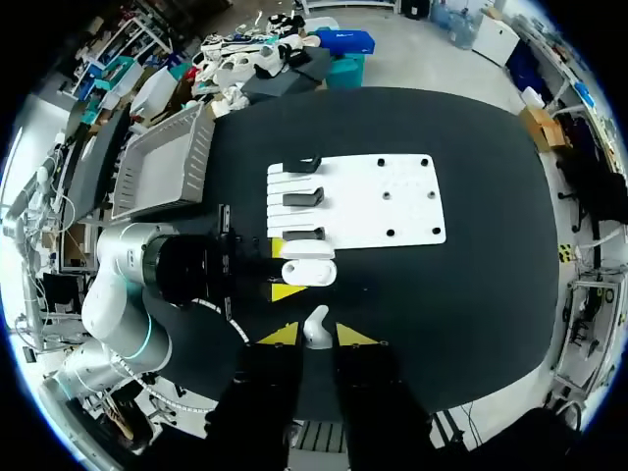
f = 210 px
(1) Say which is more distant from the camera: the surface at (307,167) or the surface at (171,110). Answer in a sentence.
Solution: Between the surface at (307,167) and the surface at (171,110), the one lying at greater depth is the surface at (171,110).
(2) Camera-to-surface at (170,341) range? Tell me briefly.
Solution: The surface at (170,341) is at a depth of 266 millimetres.
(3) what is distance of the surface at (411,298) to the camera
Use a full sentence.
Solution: The distance from the camera to the surface at (411,298) comes out to 308 millimetres.
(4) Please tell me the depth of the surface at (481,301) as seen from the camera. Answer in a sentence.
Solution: The estimated depth of the surface at (481,301) from the camera is 283 millimetres.
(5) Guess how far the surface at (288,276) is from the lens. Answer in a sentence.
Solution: Measured from the camera, the surface at (288,276) is 191 millimetres away.
